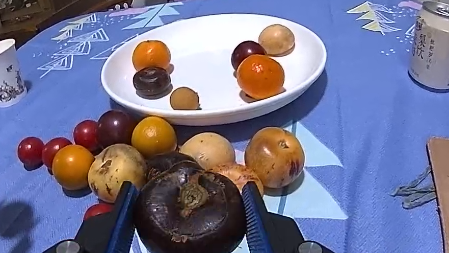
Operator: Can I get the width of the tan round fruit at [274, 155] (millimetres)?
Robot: 43
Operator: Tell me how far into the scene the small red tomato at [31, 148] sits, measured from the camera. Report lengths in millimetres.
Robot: 277
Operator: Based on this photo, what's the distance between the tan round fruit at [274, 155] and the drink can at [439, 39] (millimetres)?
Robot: 233
